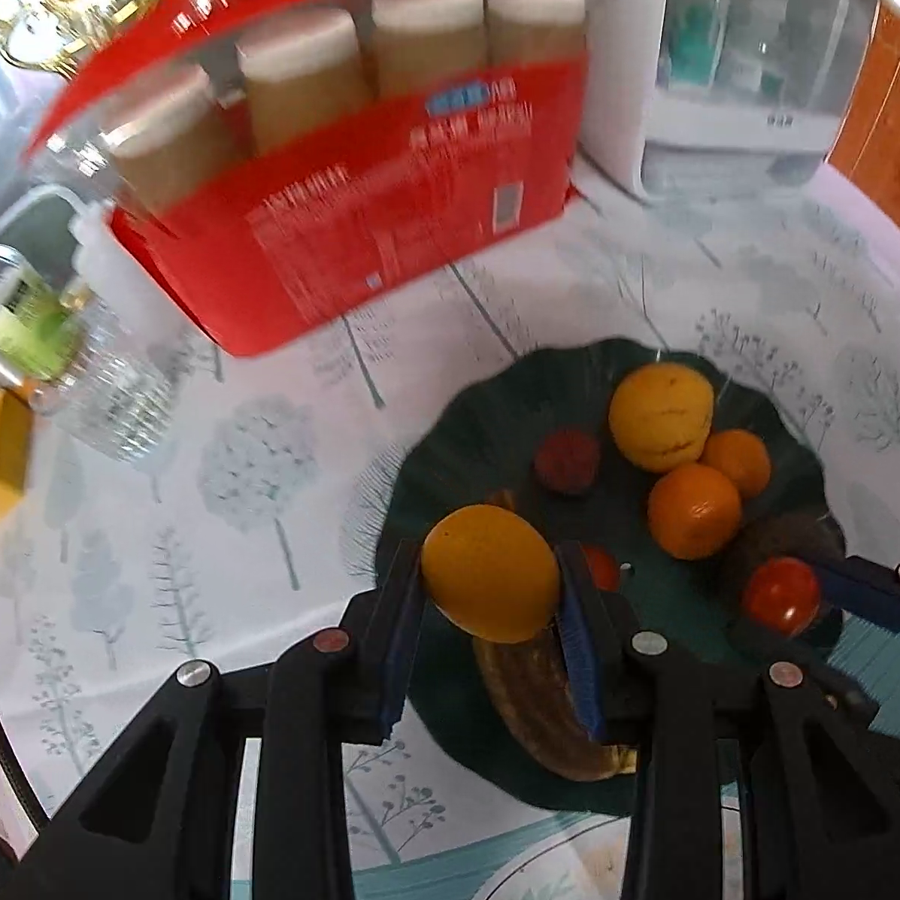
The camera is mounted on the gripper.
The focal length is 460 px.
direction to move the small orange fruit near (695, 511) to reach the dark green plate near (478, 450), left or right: left
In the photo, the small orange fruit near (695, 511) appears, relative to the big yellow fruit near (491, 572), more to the right.
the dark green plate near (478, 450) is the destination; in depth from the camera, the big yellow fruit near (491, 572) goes farther
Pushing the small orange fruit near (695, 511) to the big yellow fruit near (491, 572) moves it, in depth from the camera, closer
